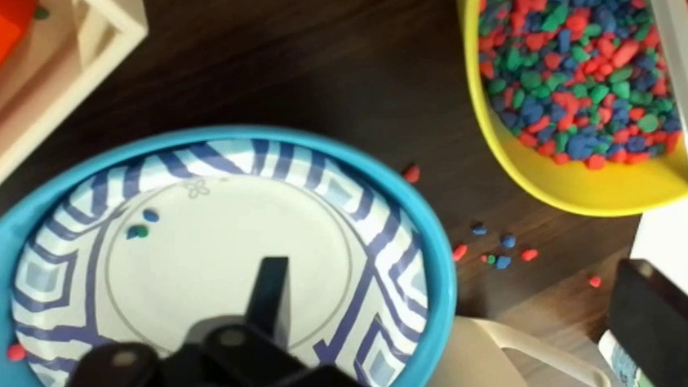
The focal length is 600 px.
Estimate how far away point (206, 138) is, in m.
0.177
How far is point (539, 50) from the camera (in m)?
0.224
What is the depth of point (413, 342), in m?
0.243
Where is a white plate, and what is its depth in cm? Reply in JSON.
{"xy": [144, 251], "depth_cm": 24.0}
